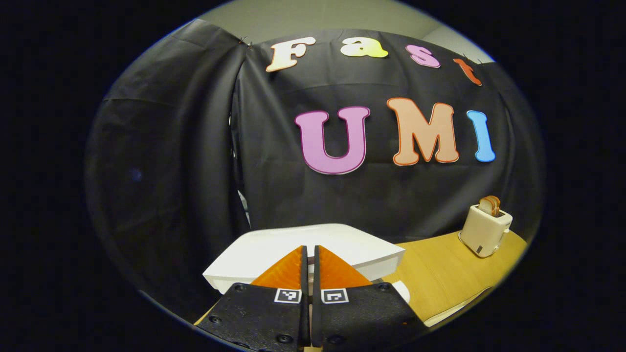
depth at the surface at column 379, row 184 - 585 millimetres
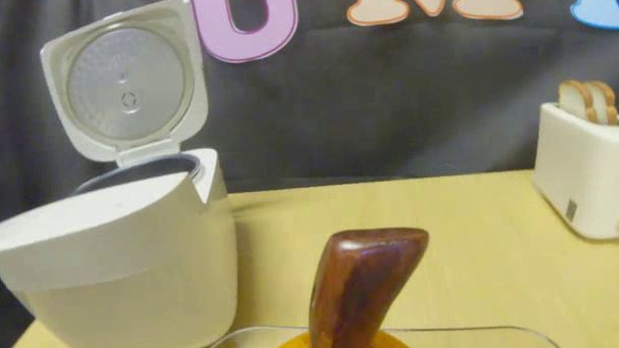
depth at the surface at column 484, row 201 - 485 millimetres
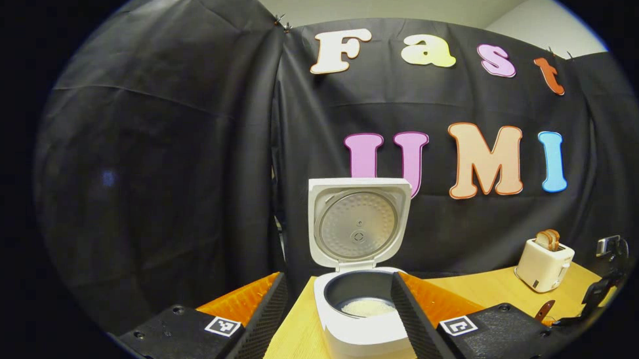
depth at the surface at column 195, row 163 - 448 millimetres
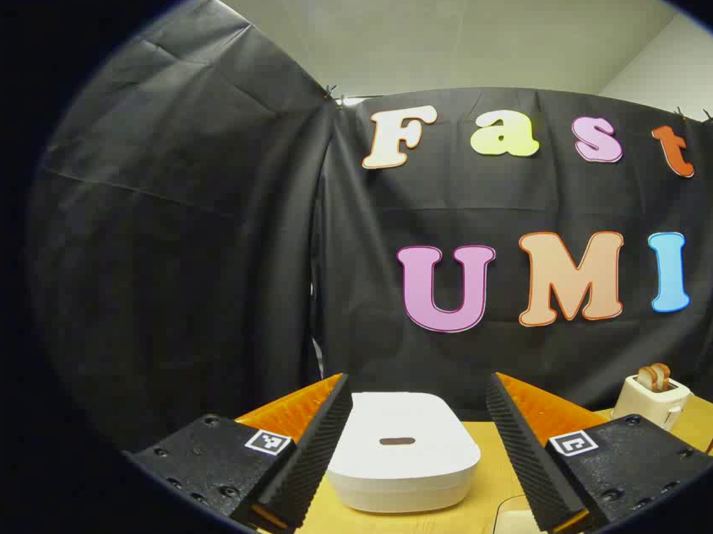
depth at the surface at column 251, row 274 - 692 millimetres
